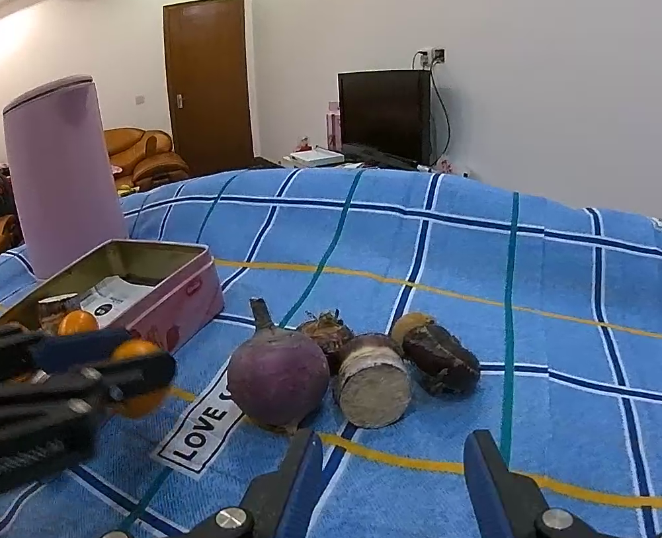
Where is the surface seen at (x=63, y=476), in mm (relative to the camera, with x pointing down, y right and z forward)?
(105, -156, 169)

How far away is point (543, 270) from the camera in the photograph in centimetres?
29.4

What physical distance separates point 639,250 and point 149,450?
0.378m

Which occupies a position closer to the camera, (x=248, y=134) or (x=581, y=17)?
(x=581, y=17)

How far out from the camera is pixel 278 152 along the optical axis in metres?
3.818

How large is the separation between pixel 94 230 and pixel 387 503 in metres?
0.421

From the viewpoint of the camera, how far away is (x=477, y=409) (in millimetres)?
191

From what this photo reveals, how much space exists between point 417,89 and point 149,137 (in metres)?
2.844

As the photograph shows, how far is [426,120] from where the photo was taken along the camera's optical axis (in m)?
1.660

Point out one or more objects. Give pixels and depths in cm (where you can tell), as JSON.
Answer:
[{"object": "dark tuber", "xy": [442, 353], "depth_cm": 19.3}, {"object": "orange", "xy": [138, 348]}, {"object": "cut root", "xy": [374, 380], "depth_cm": 18.5}, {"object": "purple turnip", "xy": [278, 373], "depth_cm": 18.2}, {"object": "tall pink canister", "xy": [59, 178], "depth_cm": 36.1}]

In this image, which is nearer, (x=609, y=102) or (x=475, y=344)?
(x=475, y=344)

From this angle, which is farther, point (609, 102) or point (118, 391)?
point (609, 102)

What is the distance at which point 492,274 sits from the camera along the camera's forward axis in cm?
30.9

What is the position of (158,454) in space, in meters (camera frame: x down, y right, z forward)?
(0.092, -0.094, 0.184)

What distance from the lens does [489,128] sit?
1.485 meters

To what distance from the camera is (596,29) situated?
929 millimetres

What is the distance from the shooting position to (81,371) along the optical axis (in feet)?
0.438

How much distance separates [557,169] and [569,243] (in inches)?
45.88
